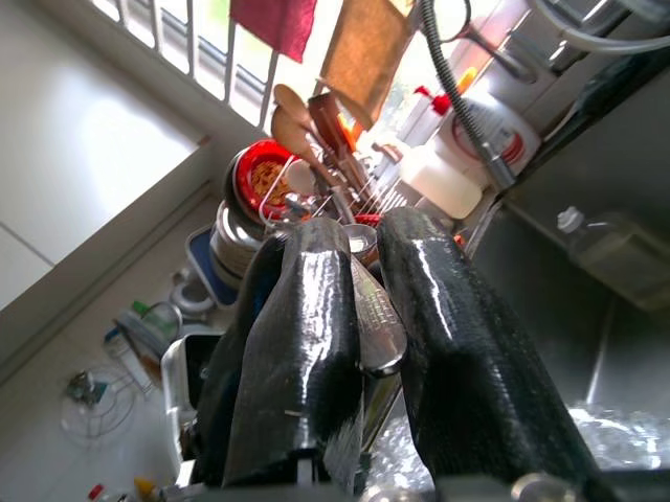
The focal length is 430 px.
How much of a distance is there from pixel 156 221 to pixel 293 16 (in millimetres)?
677

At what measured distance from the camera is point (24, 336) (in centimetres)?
93.1

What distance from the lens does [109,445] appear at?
101.5 cm

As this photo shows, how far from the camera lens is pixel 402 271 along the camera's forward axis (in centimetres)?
7.2

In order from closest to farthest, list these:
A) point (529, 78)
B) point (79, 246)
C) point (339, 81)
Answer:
point (529, 78), point (339, 81), point (79, 246)

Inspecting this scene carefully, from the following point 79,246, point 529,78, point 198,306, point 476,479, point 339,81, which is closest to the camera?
point 476,479

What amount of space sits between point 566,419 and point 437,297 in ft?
0.099

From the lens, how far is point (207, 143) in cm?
103.3

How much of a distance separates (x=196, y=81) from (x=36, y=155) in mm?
397

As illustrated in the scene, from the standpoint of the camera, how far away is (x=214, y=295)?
44.48 inches

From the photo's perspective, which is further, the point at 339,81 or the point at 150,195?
the point at 150,195

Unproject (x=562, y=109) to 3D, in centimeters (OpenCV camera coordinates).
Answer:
(30.1, -17.9, 53.6)

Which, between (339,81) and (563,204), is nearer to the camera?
(563,204)

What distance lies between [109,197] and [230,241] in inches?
11.25

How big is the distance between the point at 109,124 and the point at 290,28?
1.824 feet

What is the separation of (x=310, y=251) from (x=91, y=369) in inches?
47.49

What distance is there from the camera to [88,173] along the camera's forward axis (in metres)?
0.927

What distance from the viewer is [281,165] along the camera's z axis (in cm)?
84.2

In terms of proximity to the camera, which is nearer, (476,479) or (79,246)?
(476,479)

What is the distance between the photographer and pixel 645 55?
406mm

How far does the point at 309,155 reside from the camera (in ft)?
2.458

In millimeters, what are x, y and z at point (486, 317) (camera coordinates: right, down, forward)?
(23, 11, 61)

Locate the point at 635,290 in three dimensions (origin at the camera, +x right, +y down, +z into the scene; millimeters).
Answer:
(384, 58, 515)
